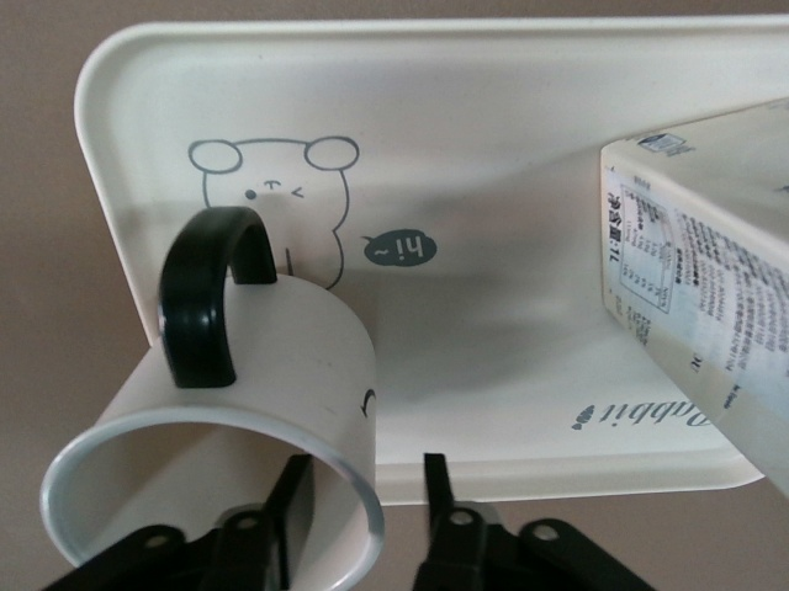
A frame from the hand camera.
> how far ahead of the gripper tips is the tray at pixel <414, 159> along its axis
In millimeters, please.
Around 16 mm.
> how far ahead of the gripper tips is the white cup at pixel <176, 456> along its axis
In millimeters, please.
Around 16 mm.
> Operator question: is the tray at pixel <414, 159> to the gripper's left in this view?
No.
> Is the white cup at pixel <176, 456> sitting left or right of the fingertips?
Left.
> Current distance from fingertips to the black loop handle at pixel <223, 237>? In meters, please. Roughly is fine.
Around 0.09 m.
